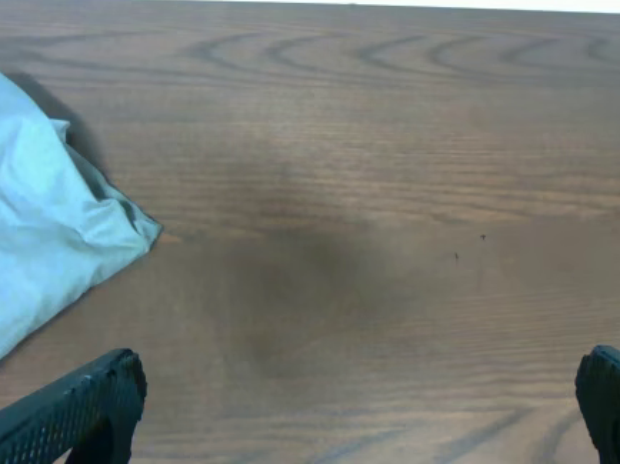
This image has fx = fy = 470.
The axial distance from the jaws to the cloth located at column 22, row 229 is 23.9 cm.
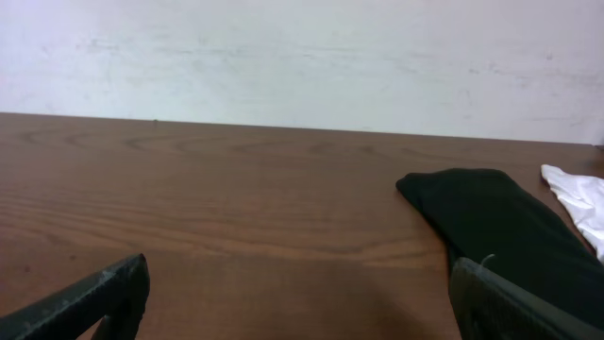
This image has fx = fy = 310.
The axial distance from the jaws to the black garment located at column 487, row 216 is 23.3 cm.
